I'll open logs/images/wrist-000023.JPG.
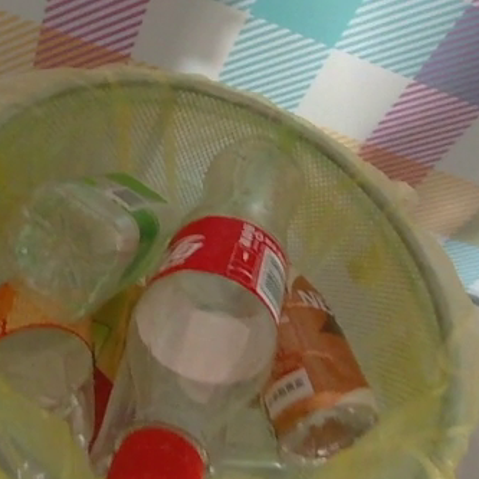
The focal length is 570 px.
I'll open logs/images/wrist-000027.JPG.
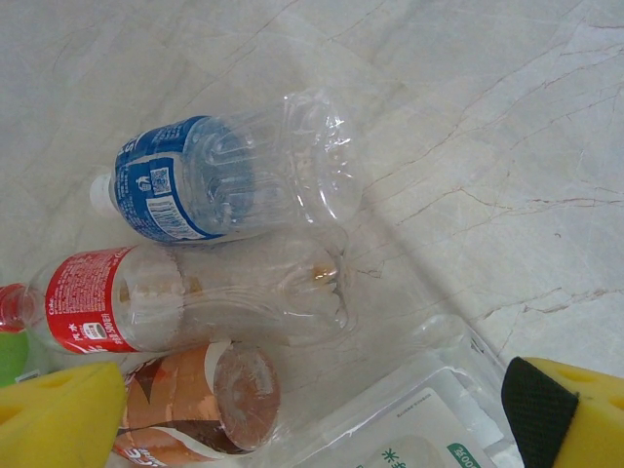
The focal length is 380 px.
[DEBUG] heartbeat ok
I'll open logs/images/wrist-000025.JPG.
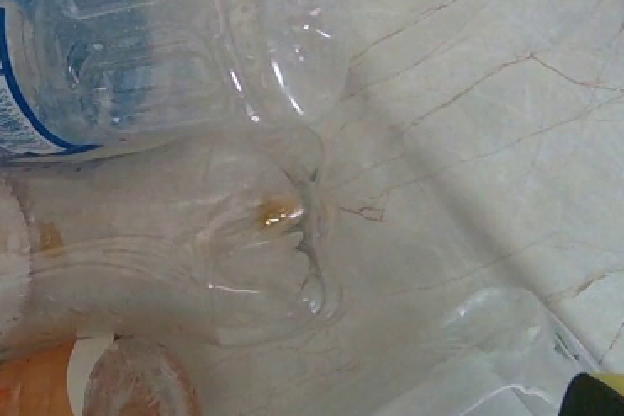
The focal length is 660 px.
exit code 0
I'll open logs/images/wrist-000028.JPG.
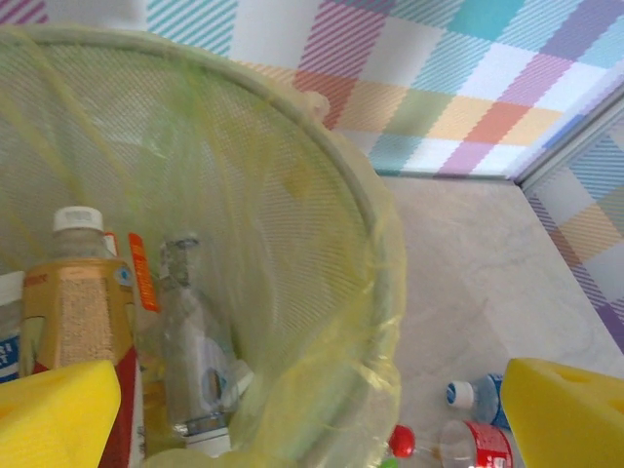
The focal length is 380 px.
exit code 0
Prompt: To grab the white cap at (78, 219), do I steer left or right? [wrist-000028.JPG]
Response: To grasp the white cap at (78, 219), the jaws have to slide left.

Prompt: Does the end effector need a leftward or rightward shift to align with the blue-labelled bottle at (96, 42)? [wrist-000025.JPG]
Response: Measured against the claw, the blue-labelled bottle at (96, 42) lies left.

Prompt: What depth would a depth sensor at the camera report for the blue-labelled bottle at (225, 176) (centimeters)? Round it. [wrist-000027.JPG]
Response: Measured from the camera, the blue-labelled bottle at (225, 176) is 17 centimeters away.

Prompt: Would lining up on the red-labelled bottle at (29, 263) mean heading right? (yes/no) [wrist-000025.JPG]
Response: No

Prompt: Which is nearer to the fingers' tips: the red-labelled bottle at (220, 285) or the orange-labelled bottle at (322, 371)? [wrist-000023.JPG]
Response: Between the red-labelled bottle at (220, 285) and the orange-labelled bottle at (322, 371), the end effector is closest to the red-labelled bottle.

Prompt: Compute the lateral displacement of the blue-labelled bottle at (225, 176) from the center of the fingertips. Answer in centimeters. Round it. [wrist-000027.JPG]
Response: For the fingers to line up with the blue-labelled bottle at (225, 176), the hand should shift 4 centimeters left.

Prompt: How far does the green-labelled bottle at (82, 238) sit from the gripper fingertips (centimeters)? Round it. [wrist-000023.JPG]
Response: The straight-line distance between the gripper tips and the green-labelled bottle at (82, 238) is 18 centimeters.

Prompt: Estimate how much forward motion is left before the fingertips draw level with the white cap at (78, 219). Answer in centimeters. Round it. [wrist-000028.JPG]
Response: Looking down the gripper's axis, the fingertips are behind the white cap at (78, 219) by 18 centimeters.

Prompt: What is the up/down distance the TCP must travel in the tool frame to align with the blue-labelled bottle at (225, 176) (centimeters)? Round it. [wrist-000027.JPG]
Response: In the wrist view, the vertical jog that puts the tool tip in line with the blue-labelled bottle at (225, 176) is 2 centimeters up.

